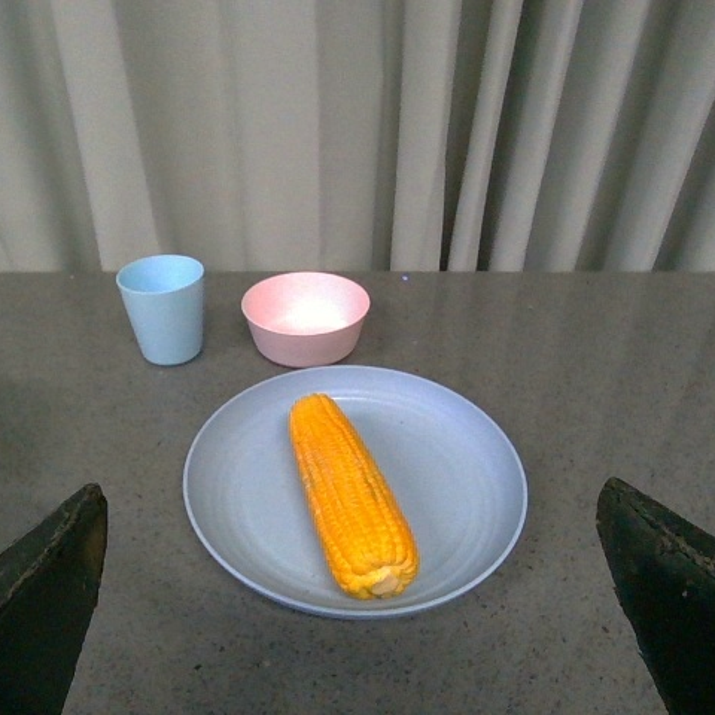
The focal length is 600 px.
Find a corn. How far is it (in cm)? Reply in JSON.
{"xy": [368, 544], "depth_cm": 33.0}
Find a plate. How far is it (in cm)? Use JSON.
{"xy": [452, 468], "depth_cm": 43.0}
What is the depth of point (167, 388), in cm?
52.9
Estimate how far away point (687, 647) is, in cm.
7.9
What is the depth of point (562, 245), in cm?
71.8
